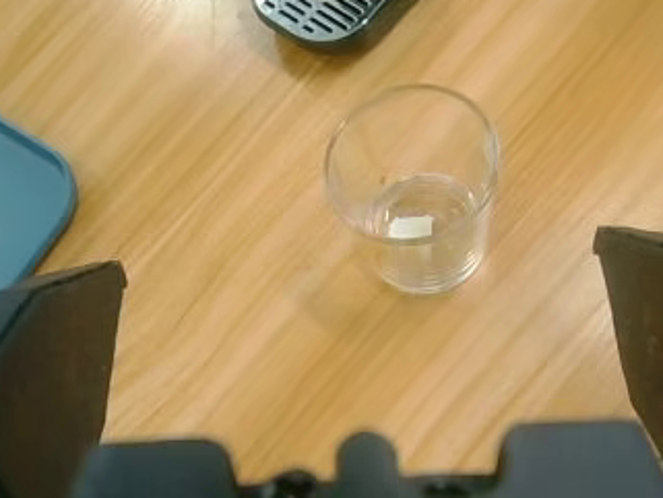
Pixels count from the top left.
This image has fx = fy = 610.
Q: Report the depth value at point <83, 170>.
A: ~39.1 cm
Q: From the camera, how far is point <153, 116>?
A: ~39.3 cm
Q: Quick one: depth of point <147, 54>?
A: ~41.2 cm
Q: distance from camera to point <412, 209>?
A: ~33.0 cm
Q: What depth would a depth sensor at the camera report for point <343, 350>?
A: ~31.5 cm
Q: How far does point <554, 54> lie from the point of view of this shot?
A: ~34.8 cm
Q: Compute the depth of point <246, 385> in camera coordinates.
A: ~32.0 cm
